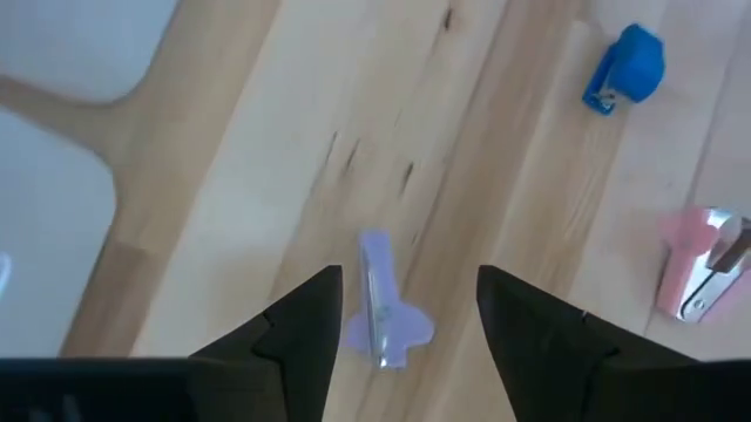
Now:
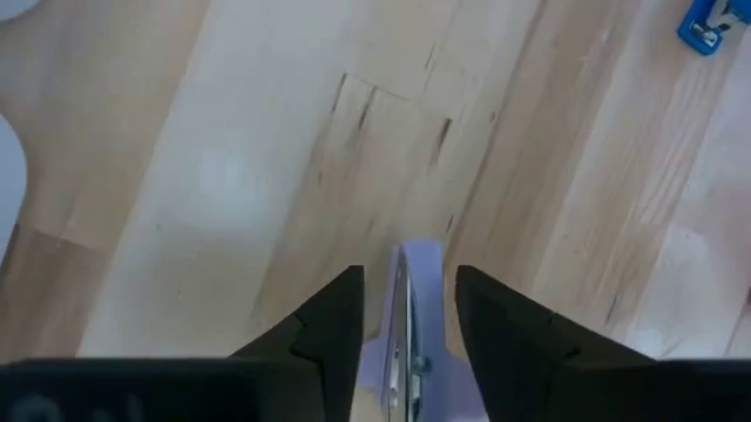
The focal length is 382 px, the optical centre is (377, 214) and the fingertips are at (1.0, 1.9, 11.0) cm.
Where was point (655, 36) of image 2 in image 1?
[565, 102]
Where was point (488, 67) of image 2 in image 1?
[441, 125]
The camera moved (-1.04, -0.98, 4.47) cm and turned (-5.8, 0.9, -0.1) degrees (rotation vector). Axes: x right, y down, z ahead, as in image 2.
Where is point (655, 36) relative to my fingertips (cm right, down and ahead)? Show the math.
In image 1: (565, 102)
Lens distortion: small
Corrected for the turn = (565, 102) rotated by (5.8, -0.9, 0.1) degrees = (564, 60)
Disparity in x = 564 − 655 = -91 px
Pixels from centre = 564 − 377 = 187 px
Depth = (focal length × move right − pixels from centre × move ahead) / disparity = (382 × (-1.04) − 187 × 4.47) / (-91) = (-397.28 − 835.89) / (-91) = -1233.17 / (-91) = 13.6 cm
Right of the camera ≈ 10.1 cm
Down from the camera ≈ -6.4 cm
Offset = (right, down, depth) − fingertips = (10.1, -6.4, 13.6) − (1.0, 1.9, 11.0) = (9.1, -8.3, 2.6) cm
Between the fingers? no
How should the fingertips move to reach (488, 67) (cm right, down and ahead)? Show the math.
In image 1: (441, 125)
Lens distortion: small
Corrected for the turn = (441, 125) rotated by (5.8, -0.9, 0.1) degrees = (437, 83)
Disparity in x = 437 − 488 = -51 px
Pixels from centre = 437 − 377 = 60 px
Depth = (focal length × move right − pixels from centre × move ahead) / disparity = (382 × (-1.04) − 60 × 4.47) / (-51) = (-397.28 − 268.2) / (-51) = -665.48 / (-51) = 13.0 cm
Right of the camera = (x − centre x) × depth / focal length = (488 − 377) × 13.0 / 382 = 3.8 cm
Down from the camera = (y − centre y) × depth / focal length = (67 − 214) × 13.0 / 382 = -5.0 cm
Offset = (right, down, depth) − fingertips = (3.8, -5.0, 13.0) − (1.0, 1.9, 11.0) = (2.8, -6.9, 2.0) cm
Between the fingers? no
